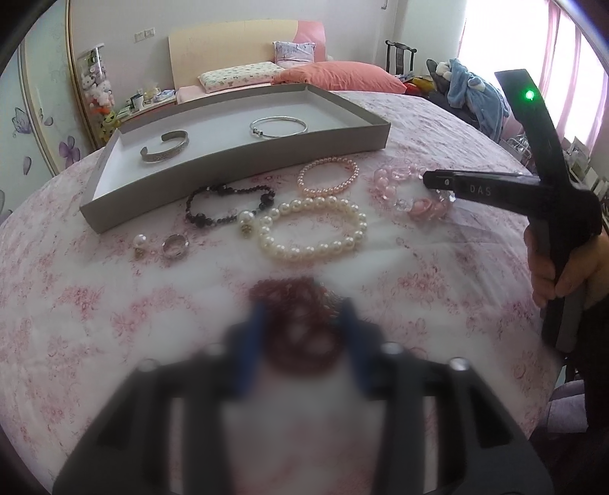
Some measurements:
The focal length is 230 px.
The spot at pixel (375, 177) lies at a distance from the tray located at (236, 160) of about 13 centimeters.
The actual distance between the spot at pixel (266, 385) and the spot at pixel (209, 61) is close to 223 centimeters.
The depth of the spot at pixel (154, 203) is 17 centimeters.
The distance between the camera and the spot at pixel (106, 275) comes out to 13 centimeters.
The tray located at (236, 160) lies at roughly 18 centimeters from the camera.
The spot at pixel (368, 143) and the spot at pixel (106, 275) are 28 centimeters apart.
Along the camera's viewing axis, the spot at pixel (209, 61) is 138 centimeters out.
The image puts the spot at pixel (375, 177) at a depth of 21 centimeters.
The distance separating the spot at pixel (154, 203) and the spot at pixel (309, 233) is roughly 13 centimeters.
